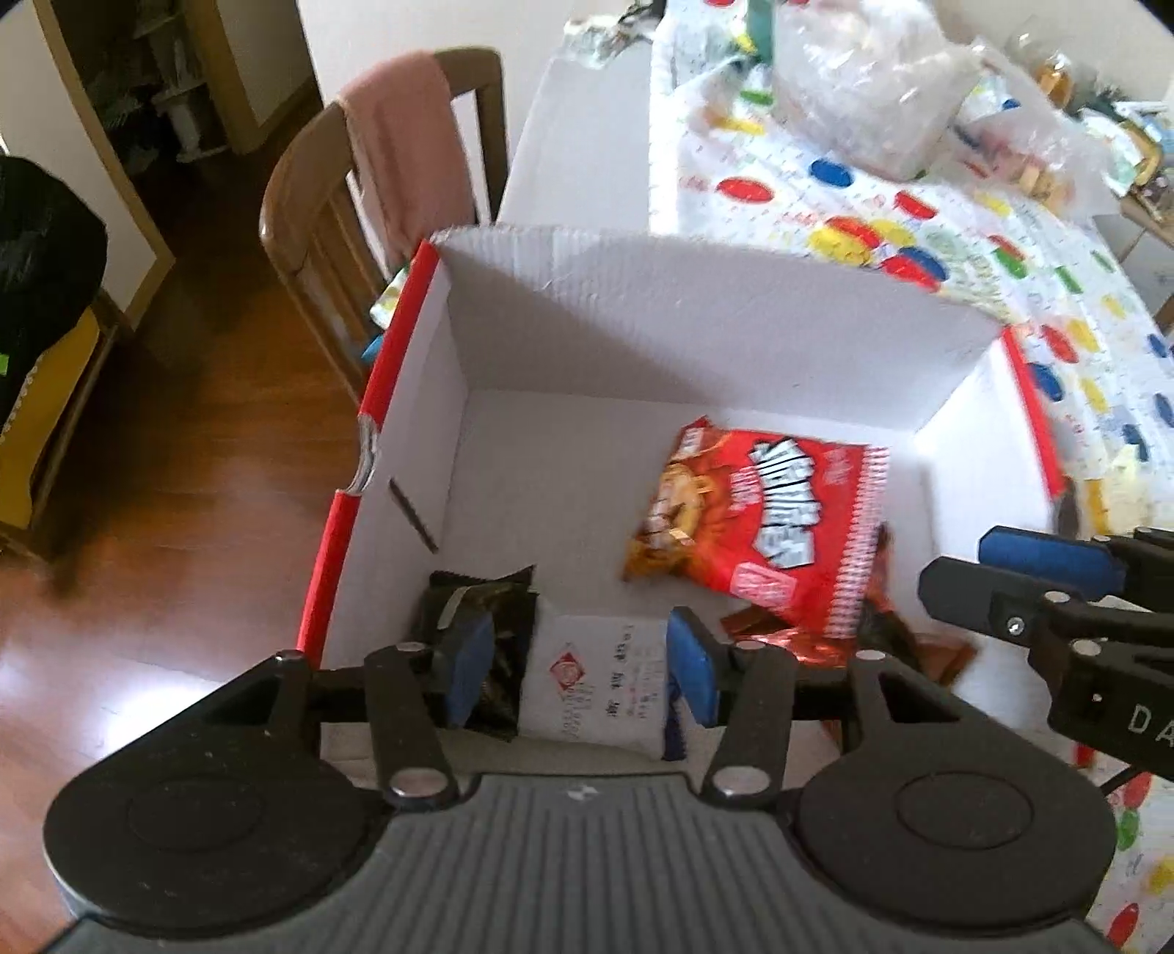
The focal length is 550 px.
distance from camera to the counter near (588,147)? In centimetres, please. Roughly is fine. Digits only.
42
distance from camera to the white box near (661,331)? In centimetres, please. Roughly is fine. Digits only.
25
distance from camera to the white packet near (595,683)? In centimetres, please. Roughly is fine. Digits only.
22
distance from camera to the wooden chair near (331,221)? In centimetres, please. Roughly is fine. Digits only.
49
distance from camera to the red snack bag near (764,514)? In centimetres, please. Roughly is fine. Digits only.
22
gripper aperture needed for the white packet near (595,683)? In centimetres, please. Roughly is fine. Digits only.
6
